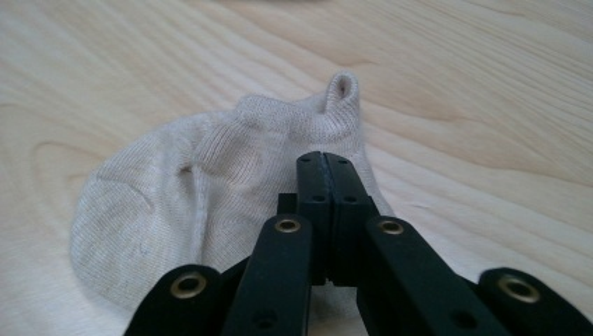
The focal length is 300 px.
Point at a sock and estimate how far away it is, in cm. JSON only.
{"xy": [178, 200], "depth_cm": 9.2}
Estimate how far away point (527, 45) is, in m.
0.165
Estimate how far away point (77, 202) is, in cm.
10.3
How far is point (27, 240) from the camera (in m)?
0.100
